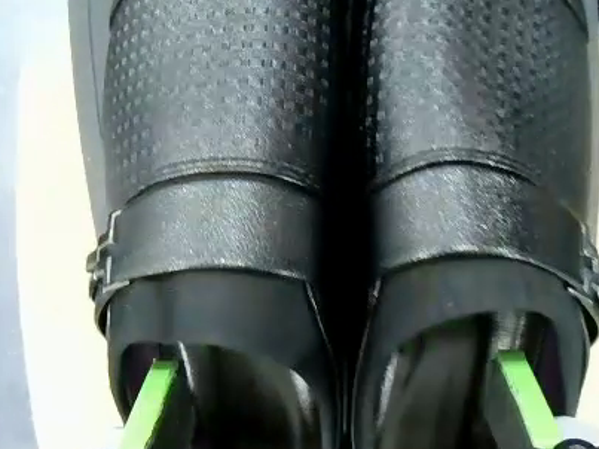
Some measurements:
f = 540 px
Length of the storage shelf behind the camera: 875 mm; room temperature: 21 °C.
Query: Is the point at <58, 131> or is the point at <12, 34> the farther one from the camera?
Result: point at <12, 34>
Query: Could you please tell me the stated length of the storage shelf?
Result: 875 mm
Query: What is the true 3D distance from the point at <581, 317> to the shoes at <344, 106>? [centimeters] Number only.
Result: 8.4
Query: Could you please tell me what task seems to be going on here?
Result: Handling a pair of shoes
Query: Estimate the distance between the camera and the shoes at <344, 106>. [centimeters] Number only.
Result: 14.6
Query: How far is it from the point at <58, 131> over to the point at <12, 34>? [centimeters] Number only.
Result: 127.2
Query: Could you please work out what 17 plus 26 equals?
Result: 43
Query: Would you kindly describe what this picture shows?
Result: A close view from above shows a pair of black shoes with a woven-look texture, straps and buckles side by side on a pale surface, with bright green gripper tips at the bottom edge.
